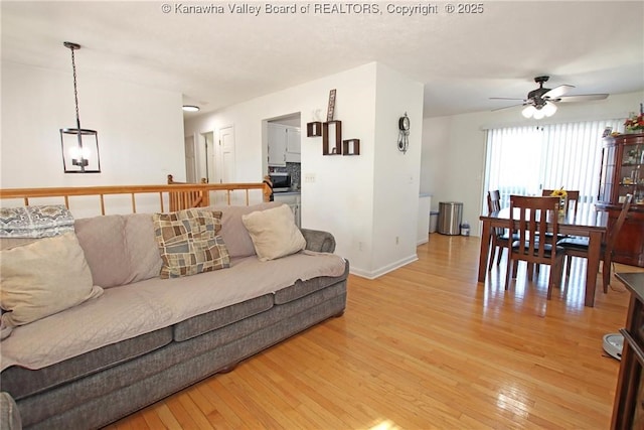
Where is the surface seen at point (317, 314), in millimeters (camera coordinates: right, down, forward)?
(-35, 771, 2424)

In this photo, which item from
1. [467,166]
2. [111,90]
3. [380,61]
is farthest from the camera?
[467,166]

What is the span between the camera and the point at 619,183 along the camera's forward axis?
4.29m

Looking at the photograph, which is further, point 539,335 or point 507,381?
point 539,335

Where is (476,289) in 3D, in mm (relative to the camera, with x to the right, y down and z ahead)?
(1644, 793, 3334)

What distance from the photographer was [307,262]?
241cm

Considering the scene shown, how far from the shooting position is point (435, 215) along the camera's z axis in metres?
6.60

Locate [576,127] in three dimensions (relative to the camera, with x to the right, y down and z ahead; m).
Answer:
(4.05, -1.40, 4.99)

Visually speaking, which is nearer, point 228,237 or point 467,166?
point 228,237

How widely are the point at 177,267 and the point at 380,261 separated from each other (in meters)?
2.44

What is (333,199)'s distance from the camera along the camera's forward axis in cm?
400

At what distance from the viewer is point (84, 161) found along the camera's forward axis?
3.22 meters

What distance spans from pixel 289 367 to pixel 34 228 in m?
1.67

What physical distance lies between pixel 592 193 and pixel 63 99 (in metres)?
7.55

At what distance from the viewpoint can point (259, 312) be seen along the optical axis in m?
1.99

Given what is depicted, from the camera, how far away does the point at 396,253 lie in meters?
4.14

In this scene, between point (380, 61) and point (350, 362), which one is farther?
point (380, 61)

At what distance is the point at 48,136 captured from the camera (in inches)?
147

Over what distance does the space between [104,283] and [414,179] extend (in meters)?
3.70

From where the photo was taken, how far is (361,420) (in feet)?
5.12

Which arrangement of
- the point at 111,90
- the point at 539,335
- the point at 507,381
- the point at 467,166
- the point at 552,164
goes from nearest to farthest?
the point at 507,381, the point at 539,335, the point at 111,90, the point at 552,164, the point at 467,166

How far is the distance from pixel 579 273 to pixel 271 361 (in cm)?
400

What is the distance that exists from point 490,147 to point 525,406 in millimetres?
5305
